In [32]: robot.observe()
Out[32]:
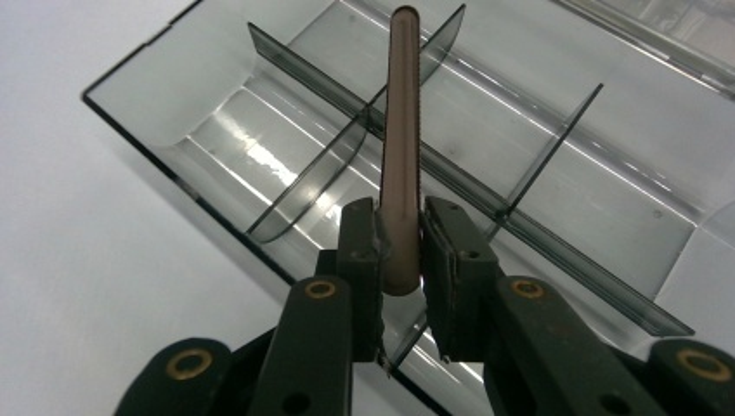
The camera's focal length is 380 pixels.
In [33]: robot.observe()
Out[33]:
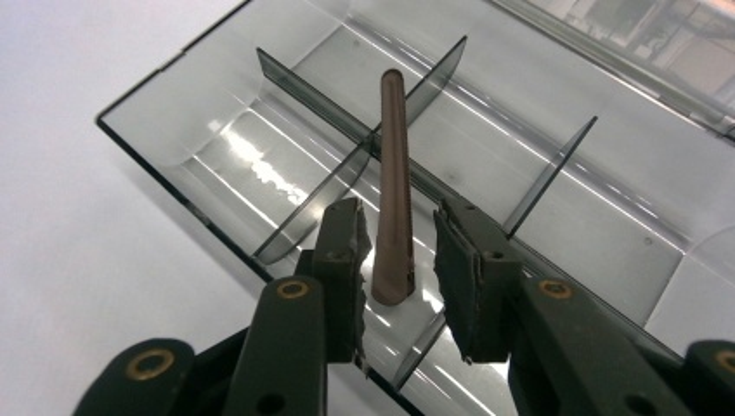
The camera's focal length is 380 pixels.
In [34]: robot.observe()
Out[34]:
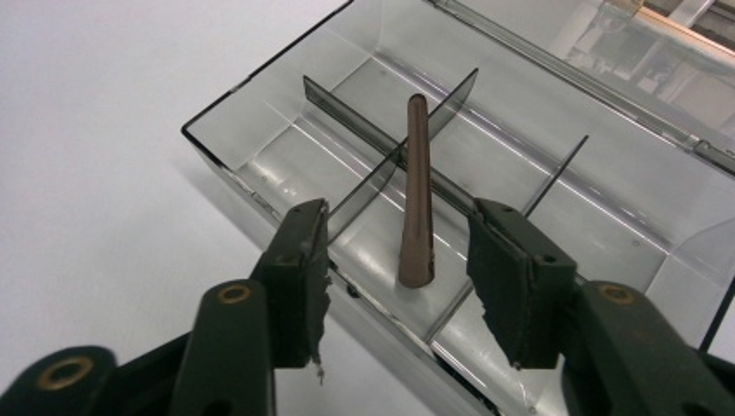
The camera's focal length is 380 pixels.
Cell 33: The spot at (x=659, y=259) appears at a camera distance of 146 millimetres.
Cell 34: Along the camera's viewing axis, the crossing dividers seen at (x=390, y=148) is 176 millimetres out.
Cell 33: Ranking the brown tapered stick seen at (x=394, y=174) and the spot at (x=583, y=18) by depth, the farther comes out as the spot at (x=583, y=18).
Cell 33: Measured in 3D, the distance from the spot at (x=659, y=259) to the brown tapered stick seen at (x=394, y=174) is 114 millimetres.
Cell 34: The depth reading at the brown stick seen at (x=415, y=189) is 157 millimetres.
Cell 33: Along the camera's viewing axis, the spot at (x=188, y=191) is 154 millimetres out.
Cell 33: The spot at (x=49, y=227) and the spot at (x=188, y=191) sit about 56 millimetres from each other.
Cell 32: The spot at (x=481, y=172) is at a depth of 150 millimetres.
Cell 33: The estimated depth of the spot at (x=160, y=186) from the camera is 156 millimetres.
